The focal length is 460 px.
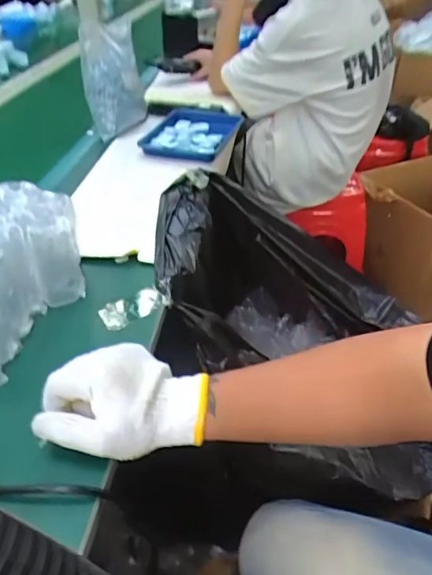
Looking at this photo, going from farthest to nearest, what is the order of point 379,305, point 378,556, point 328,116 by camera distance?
point 328,116
point 379,305
point 378,556

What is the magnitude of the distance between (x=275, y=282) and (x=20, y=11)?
2.262 m

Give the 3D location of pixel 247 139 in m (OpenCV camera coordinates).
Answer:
(0.091, -0.436, 1.343)

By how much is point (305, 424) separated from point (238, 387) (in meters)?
0.066

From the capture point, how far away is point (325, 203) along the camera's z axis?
1.363 meters

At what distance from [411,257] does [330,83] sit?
2.262ft

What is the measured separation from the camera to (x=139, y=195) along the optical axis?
102.7cm

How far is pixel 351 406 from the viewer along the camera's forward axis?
1.243 ft

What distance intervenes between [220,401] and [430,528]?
45.8 centimetres

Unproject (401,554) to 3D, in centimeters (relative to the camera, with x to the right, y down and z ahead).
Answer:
(19.5, 28.0, 48.0)

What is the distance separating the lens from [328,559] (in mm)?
483

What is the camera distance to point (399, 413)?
0.373m

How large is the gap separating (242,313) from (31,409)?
1.666 feet

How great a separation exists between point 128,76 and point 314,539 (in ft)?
2.867

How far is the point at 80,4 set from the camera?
93.1cm

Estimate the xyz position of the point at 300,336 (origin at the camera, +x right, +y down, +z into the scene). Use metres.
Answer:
(0.178, 0.103, 0.961)

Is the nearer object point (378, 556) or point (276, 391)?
point (276, 391)

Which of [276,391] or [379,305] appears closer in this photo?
[276,391]

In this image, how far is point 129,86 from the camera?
948 millimetres

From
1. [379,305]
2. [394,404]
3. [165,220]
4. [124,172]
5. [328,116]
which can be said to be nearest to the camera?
[394,404]

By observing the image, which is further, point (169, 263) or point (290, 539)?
point (169, 263)

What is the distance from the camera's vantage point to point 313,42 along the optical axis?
1157 millimetres

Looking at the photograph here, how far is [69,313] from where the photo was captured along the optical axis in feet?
1.851
